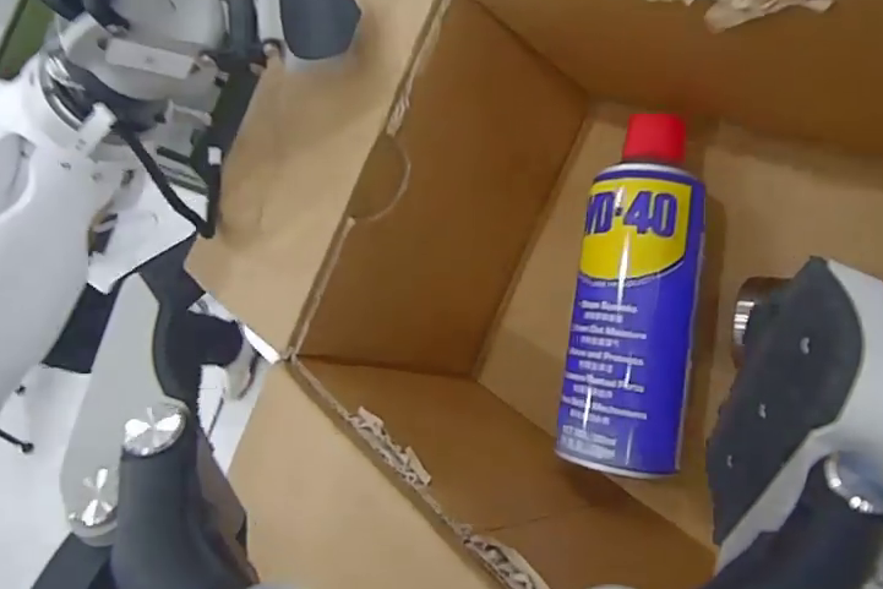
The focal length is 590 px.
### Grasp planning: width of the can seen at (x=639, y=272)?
6.0 cm

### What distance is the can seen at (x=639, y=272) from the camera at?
28.9 cm

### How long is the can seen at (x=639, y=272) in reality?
19.0 cm

